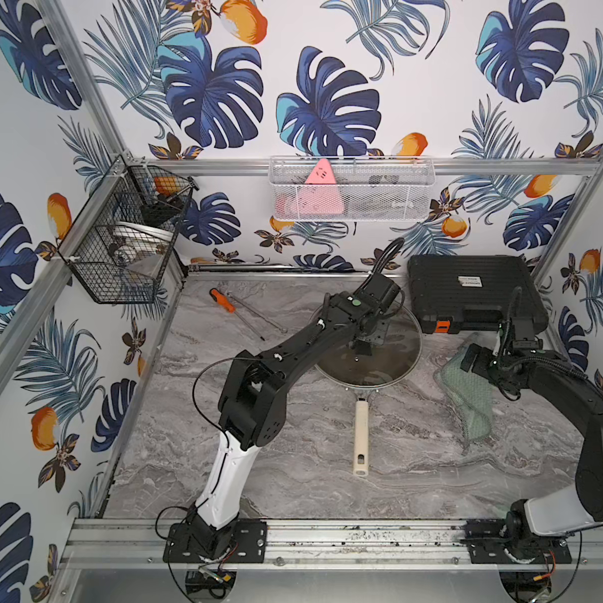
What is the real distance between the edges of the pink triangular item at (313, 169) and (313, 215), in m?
0.107
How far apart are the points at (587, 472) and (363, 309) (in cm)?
39.5
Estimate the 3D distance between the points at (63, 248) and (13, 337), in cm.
21.5
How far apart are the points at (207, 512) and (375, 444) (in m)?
0.404
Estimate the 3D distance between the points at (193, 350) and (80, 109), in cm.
61.7
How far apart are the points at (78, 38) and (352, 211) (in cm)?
65.4
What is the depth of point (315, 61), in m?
0.778
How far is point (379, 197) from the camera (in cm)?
97.0
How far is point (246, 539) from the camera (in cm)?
75.7
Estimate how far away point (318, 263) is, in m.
1.264
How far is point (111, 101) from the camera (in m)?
0.839
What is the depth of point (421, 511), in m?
0.800
